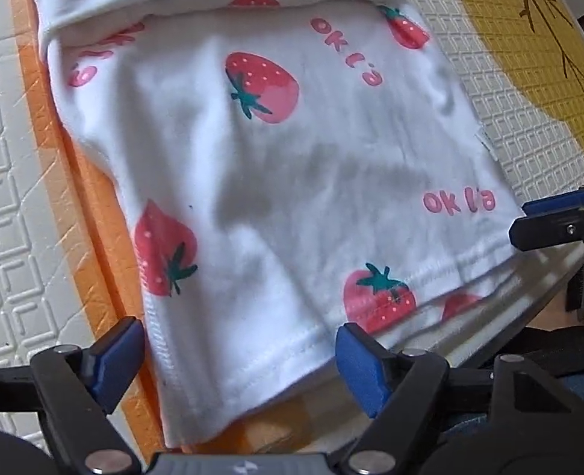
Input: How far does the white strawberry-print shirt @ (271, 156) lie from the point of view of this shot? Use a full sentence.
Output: Looking through the camera, the white strawberry-print shirt @ (271, 156) is about 19.4 cm away.
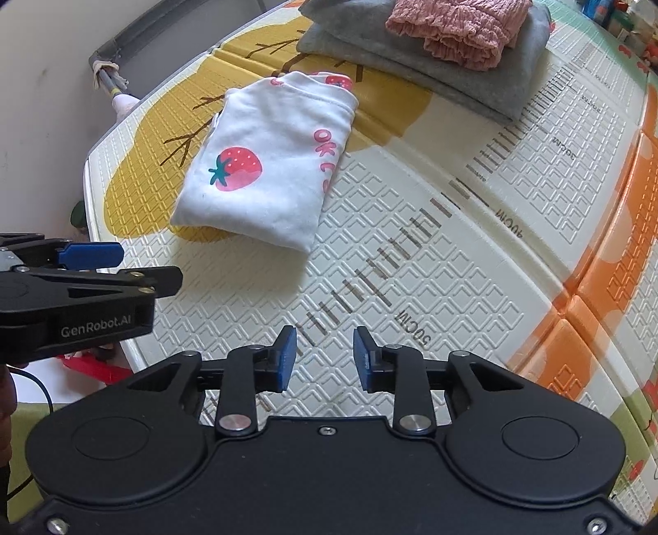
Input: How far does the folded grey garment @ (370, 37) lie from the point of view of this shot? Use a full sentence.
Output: Looking through the camera, the folded grey garment @ (370, 37) is about 24.9 cm away.
